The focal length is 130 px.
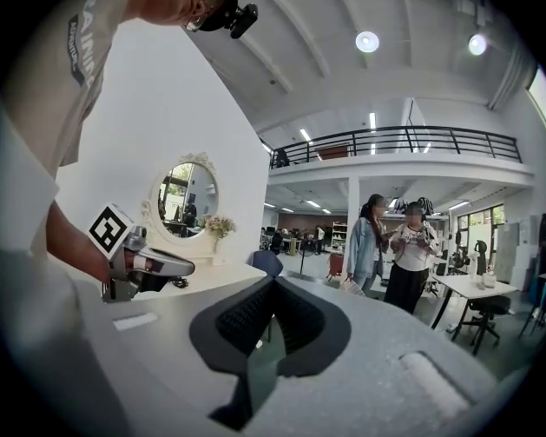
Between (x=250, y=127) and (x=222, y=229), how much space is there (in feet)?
3.798

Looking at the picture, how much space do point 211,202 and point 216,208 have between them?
0.201 ft

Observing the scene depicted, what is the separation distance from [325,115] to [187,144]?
4.721 metres

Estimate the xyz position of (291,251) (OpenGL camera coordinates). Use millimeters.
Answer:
(764, -1391, -5435)

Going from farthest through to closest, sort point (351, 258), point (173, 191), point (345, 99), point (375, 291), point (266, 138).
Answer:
point (266, 138)
point (345, 99)
point (375, 291)
point (351, 258)
point (173, 191)

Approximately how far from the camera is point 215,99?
2.963 ft

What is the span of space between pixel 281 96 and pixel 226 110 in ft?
11.989

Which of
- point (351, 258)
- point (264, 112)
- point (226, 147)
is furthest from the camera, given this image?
point (264, 112)

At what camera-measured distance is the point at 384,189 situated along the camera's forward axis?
109.18 inches

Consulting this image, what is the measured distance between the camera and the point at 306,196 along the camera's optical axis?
189.39 inches

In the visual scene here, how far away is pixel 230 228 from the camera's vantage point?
3.403ft

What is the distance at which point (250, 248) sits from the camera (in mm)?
1428

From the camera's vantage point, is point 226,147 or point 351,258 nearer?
point 226,147

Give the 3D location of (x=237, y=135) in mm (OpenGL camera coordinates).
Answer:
(-354, 825, -1149)

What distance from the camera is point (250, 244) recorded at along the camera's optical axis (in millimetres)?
1430

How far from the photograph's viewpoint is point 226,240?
115.5 cm

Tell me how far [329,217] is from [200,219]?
18.104 ft

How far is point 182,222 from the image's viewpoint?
869 mm

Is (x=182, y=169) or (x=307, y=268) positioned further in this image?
(x=307, y=268)

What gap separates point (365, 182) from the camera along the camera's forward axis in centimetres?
258.2

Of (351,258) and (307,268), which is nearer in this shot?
(351,258)

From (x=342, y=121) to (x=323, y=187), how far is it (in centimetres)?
263.5

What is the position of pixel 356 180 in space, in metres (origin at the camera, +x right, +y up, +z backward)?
(1.700, 0.771, -2.365)
